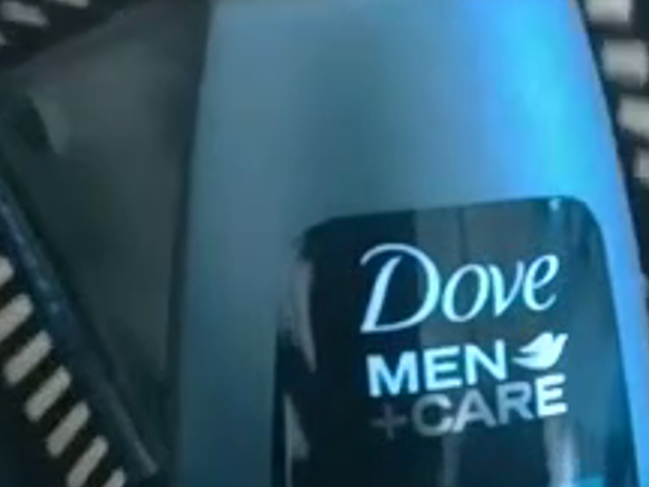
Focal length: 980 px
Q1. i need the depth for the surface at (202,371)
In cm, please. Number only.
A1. 7.6

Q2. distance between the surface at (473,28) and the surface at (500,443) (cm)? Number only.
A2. 3.1

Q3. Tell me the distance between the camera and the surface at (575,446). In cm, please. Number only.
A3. 7.4

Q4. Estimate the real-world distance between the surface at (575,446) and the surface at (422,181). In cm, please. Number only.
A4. 2.4

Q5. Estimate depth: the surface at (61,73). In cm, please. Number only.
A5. 15.6

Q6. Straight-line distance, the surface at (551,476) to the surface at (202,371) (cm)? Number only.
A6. 2.8

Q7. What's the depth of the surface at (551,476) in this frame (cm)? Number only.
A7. 7.3

